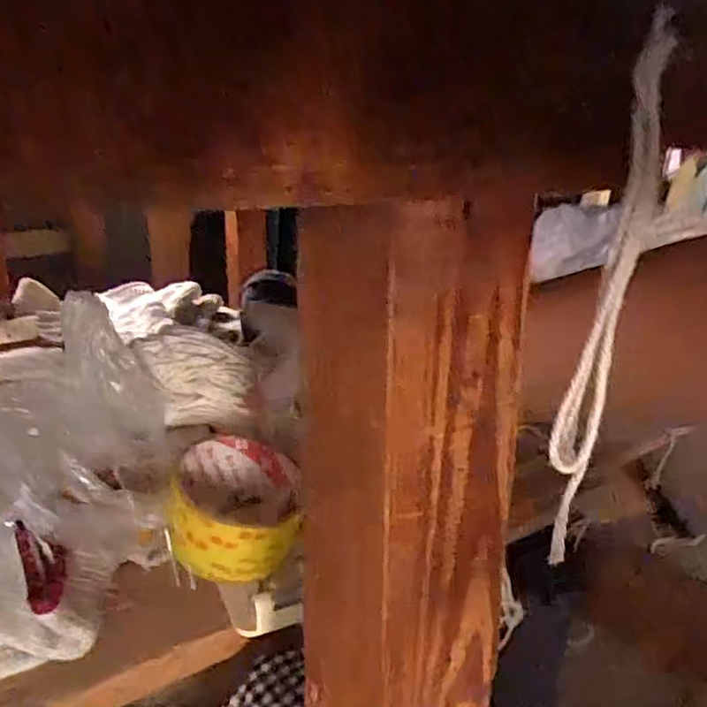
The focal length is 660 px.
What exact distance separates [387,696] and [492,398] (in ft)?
0.328

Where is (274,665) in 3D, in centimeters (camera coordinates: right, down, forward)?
(-4.5, 17.8, 37.3)

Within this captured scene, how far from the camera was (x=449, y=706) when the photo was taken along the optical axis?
9.02 inches

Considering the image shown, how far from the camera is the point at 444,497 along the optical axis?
20.1cm

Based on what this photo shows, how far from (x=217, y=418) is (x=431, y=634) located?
300mm

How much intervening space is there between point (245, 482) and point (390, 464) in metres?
0.276

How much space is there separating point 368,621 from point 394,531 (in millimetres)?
40

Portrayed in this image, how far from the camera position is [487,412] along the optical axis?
0.671 ft

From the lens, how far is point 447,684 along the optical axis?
225 mm

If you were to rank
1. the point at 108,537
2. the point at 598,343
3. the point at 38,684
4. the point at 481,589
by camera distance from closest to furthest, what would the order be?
the point at 598,343, the point at 481,589, the point at 38,684, the point at 108,537

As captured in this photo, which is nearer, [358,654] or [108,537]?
[358,654]

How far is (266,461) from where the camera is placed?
43.7 cm

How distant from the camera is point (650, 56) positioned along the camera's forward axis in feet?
0.556

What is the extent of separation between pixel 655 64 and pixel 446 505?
0.445 ft

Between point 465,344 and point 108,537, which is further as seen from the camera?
point 108,537

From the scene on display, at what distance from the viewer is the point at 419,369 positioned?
182 mm

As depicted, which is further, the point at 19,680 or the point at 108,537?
the point at 108,537

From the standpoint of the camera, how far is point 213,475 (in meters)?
0.440

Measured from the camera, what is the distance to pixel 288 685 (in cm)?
36.2

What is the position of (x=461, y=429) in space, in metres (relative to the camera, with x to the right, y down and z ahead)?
(0.033, 0.023, 0.198)

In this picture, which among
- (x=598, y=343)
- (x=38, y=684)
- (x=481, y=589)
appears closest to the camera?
(x=598, y=343)

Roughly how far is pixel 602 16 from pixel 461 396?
10.9cm

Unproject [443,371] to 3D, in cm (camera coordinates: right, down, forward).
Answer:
(2.6, 0.5, 18.7)
